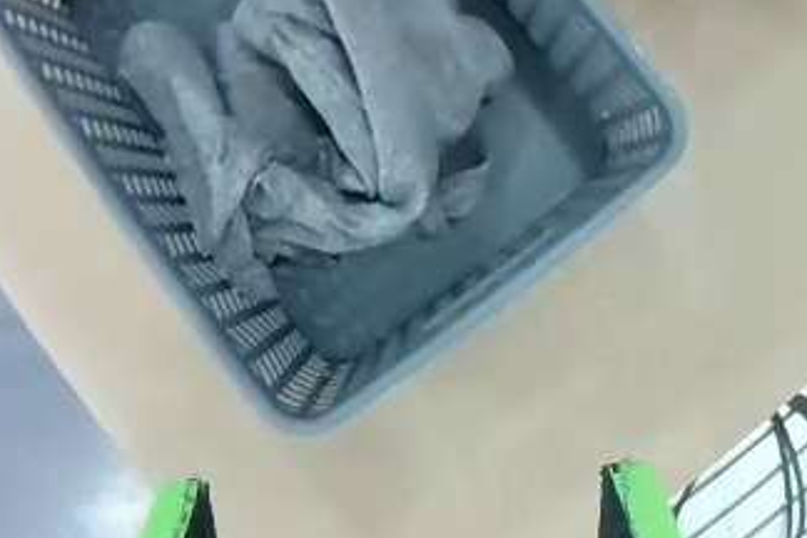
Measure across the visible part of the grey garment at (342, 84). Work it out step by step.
Real size ≈ 18.2 cm
Edge pixels: (173, 163), (478, 22)
Apparent size = √((478 - 173)² + (163 - 22)²) = 336 px
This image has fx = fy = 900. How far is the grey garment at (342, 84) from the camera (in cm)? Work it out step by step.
Depth = focal length × real size / apparent size = 900 × 18.2 / 336 = 48.8 cm
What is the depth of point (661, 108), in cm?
37.3
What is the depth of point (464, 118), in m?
0.447
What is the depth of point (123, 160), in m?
0.423
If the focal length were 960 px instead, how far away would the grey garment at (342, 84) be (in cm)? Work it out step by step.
Depth = focal length × real size / apparent size = 960 × 18.2 / 336 = 52.0 cm
